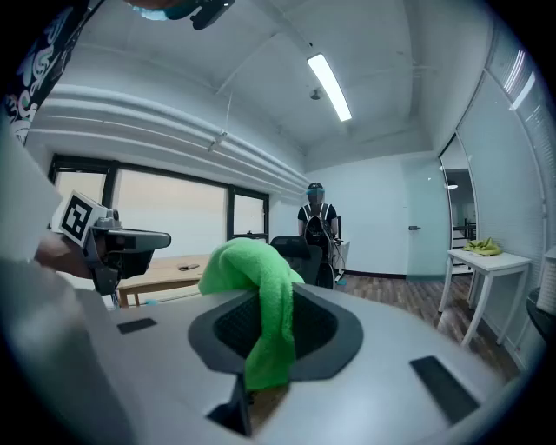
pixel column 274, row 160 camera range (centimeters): 175.7
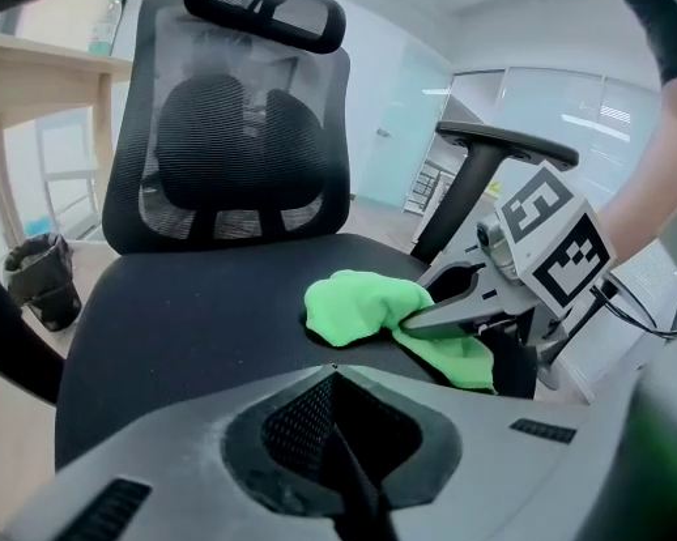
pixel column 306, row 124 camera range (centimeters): 34.1
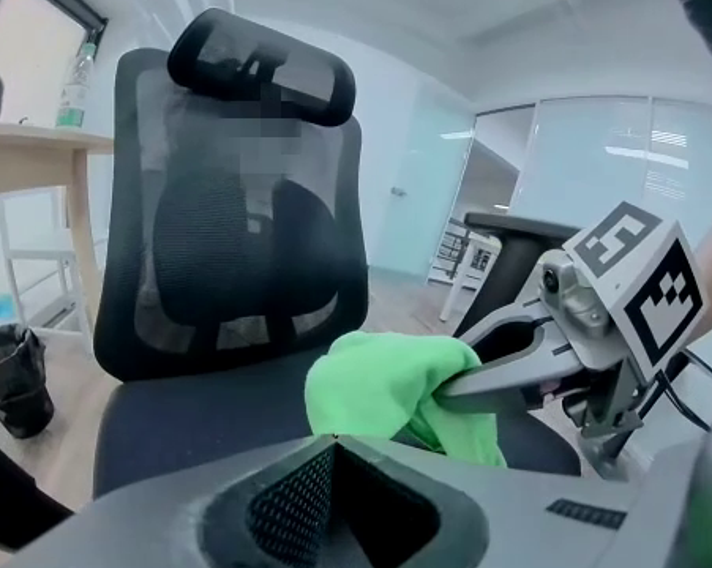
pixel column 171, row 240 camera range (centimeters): 25.2
